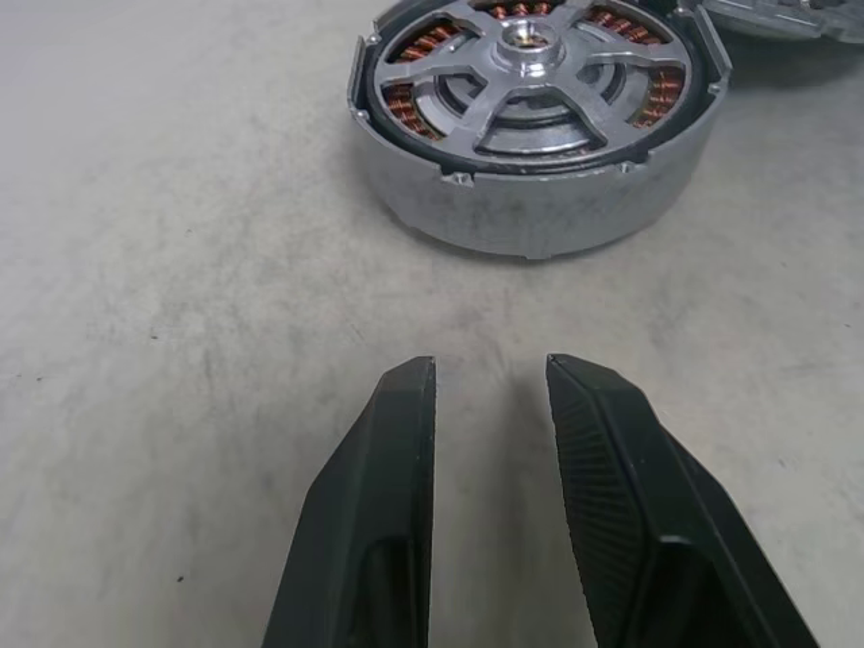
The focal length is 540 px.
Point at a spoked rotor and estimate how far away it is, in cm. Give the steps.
Position in the image: (532, 61)
Endpoints: (362, 129), (710, 129)
Size in pixels = 710 − 362 = 348 px
True size ≈ 6.8 cm
Distance from the camera = focal length × true size ÷ size in pixels = 540 × 6.8 ÷ 348 = 10.6 cm
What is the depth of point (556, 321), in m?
0.107
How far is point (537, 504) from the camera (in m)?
0.083
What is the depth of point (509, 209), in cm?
10.2
